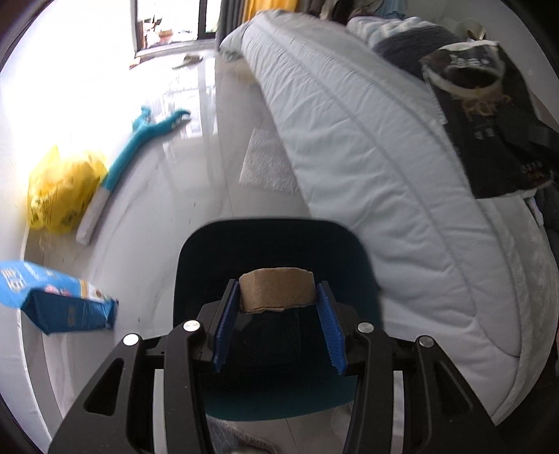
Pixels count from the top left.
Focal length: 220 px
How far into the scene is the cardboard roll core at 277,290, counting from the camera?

Around 98 mm.

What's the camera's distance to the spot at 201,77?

It's about 939 mm away.

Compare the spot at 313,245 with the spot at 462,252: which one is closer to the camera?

Closer: the spot at 462,252

